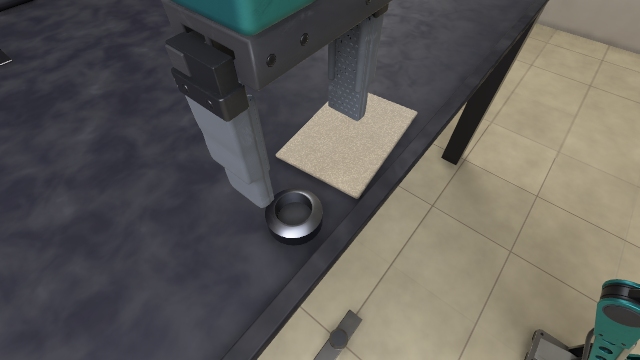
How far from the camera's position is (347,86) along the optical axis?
0.692 ft

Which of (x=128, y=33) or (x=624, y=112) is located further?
(x=624, y=112)

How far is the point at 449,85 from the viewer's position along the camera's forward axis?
443 millimetres

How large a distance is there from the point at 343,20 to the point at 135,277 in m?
0.277

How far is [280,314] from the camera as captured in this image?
0.247 meters

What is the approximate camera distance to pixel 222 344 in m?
0.247

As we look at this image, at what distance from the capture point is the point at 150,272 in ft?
0.926

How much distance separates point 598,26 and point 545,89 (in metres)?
0.688

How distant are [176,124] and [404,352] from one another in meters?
0.876

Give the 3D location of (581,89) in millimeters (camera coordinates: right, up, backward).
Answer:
(1362, 471, -1624)

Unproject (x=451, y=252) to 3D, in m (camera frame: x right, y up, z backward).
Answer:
(0.459, -0.253, -1.089)

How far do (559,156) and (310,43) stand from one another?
161.1 cm

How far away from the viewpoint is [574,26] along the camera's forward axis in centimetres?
192.2

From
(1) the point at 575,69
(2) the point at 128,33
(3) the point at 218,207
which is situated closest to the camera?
(3) the point at 218,207

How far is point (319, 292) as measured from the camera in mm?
1008

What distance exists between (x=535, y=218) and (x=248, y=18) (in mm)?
1371

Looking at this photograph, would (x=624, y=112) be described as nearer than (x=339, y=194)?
No

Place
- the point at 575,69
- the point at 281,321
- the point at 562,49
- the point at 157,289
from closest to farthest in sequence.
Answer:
the point at 281,321 → the point at 157,289 → the point at 575,69 → the point at 562,49

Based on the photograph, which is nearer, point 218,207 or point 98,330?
point 98,330

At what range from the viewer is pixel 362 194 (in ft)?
1.090

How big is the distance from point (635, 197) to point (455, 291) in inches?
34.51

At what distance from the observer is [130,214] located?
319 mm

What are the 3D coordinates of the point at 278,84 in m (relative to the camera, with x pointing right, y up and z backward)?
(-0.059, 0.137, -0.446)
